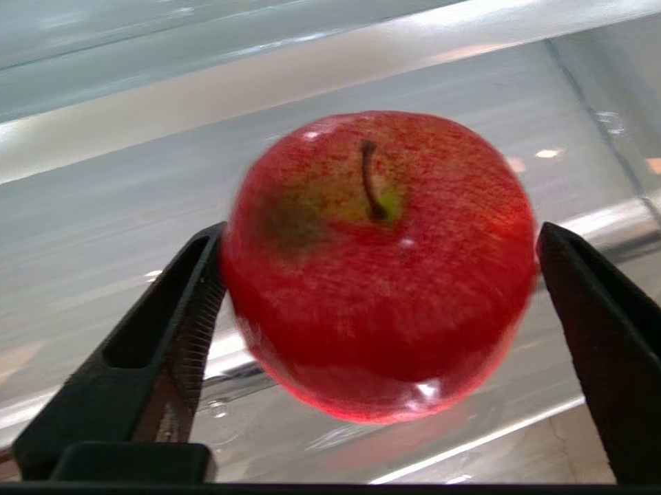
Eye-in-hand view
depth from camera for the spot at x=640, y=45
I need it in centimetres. Roughly 20 centimetres.
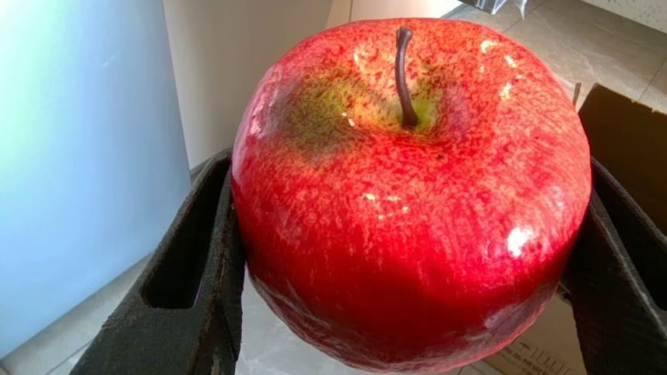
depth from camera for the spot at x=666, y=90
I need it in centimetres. Roughly 179 centimetres.
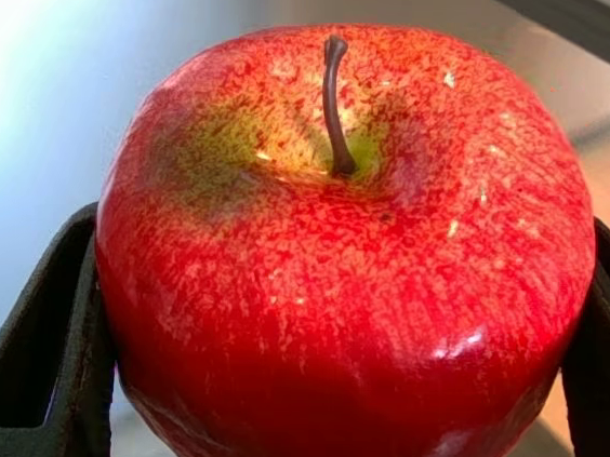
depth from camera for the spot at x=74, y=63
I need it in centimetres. Roughly 65 centimetres.
